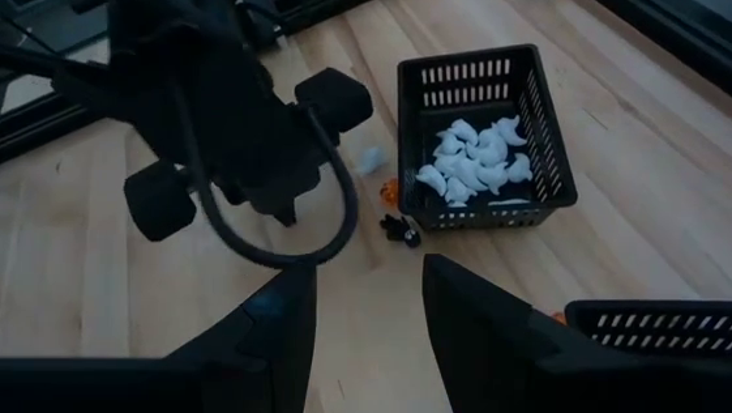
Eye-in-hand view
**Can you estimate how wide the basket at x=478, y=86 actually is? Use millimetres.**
110 mm wide.

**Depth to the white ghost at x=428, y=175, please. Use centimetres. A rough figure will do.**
Looks like 35 cm.

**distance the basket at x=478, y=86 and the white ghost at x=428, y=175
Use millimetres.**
I'd say 99 mm.

